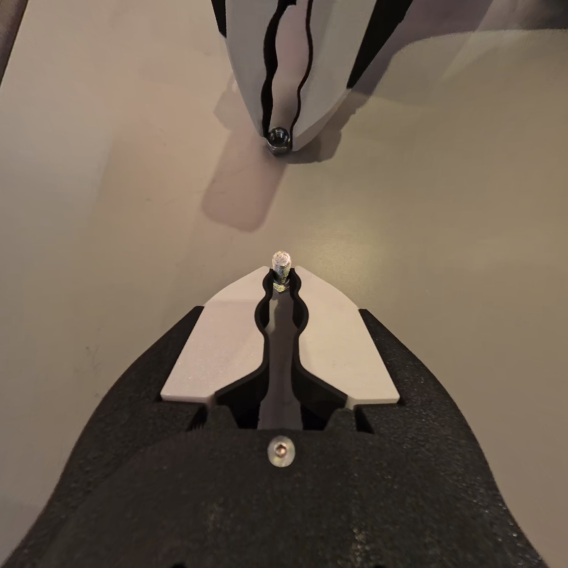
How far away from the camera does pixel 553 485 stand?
0.159 m

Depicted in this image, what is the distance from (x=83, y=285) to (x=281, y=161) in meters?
0.174

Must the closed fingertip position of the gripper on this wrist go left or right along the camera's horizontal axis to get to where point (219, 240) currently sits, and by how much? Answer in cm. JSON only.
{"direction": "left", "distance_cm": 4.7}

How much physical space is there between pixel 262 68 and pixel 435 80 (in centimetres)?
14.2

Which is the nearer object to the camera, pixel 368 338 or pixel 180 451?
pixel 180 451

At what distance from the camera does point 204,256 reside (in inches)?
6.95

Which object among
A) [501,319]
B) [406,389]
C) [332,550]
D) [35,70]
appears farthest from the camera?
[35,70]

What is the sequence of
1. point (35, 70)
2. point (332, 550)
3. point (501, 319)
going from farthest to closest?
point (35, 70) → point (501, 319) → point (332, 550)

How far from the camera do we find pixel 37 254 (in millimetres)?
180

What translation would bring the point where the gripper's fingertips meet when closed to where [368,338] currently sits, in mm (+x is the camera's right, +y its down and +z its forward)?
(30, 27, -62)

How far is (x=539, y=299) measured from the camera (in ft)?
0.551

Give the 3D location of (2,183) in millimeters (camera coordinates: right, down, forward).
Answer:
(-218, -78, 184)

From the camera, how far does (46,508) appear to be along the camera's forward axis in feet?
0.146

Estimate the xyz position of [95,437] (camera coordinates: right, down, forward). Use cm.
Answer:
(-4.3, 3.5, 5.4)

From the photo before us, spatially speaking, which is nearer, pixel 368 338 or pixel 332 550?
pixel 332 550

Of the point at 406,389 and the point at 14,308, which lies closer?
the point at 406,389

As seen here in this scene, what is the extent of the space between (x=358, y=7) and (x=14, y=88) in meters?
0.265

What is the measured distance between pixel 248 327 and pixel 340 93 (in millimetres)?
133

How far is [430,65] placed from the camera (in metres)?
0.182

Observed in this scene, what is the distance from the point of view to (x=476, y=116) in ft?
0.584

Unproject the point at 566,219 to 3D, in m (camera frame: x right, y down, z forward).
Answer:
(0.202, -0.046, 0.171)

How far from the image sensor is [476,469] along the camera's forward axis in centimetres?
5.1

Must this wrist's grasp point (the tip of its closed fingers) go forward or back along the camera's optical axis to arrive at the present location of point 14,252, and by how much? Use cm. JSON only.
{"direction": "forward", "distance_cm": 3.6}

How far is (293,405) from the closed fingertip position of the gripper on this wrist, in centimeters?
9.6

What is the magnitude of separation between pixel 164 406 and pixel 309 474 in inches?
1.54

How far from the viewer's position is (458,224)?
0.173m

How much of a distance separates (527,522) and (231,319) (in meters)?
0.242
